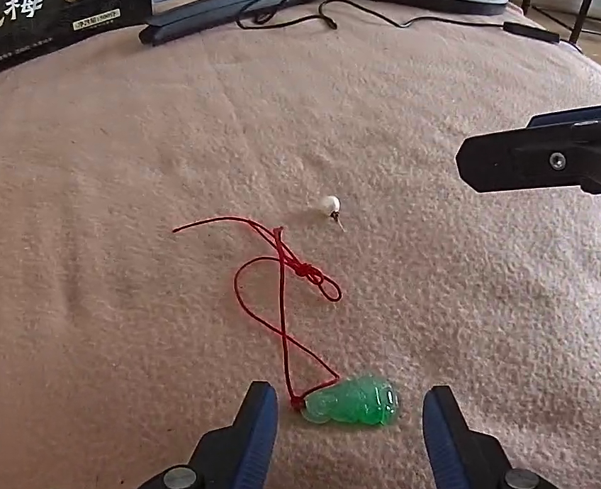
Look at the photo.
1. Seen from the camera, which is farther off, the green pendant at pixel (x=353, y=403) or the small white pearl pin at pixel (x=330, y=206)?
The small white pearl pin is further away.
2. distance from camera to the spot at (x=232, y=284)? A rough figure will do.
164mm, roughly.
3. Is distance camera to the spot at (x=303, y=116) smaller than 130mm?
No.
